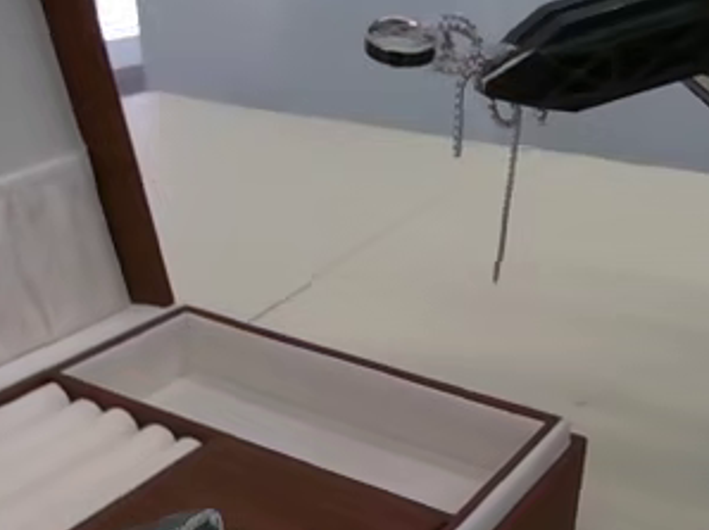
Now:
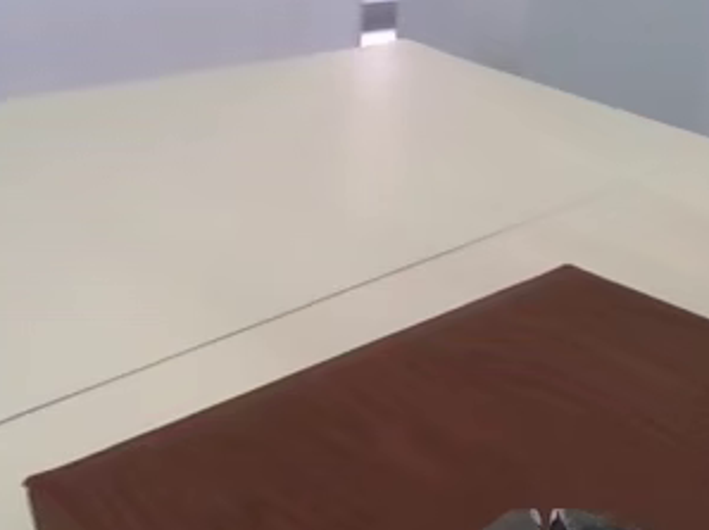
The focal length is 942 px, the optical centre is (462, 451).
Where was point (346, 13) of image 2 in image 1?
hidden
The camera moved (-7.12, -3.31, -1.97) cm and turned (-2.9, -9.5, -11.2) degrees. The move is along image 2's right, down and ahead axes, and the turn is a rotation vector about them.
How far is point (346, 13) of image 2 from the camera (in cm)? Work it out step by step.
Match in image 1: hidden, so can't triangulate
Depth: about 90.9 cm
